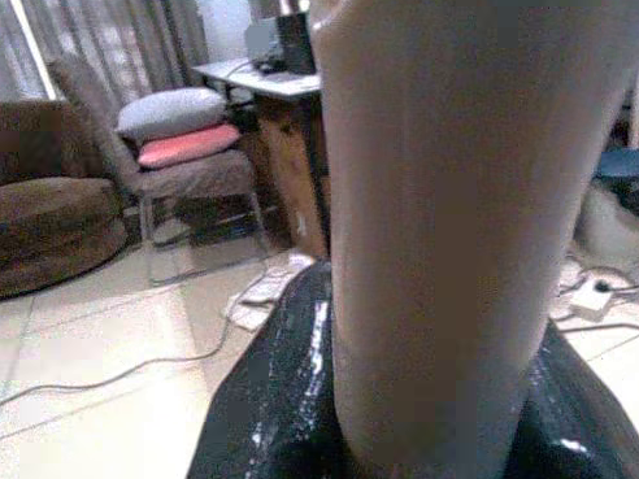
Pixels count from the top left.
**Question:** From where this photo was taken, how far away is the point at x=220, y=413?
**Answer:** 0.062 metres

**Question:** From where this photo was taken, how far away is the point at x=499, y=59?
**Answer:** 0.052 metres

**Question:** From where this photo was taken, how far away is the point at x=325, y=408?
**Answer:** 0.061 metres

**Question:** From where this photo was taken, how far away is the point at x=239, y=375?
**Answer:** 0.066 metres

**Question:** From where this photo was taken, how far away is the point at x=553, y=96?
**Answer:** 0.054 metres

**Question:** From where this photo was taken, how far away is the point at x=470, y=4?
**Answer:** 0.049 metres

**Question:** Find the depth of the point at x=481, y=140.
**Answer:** 0.055 metres

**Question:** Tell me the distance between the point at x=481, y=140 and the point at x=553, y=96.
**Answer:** 0.009 metres

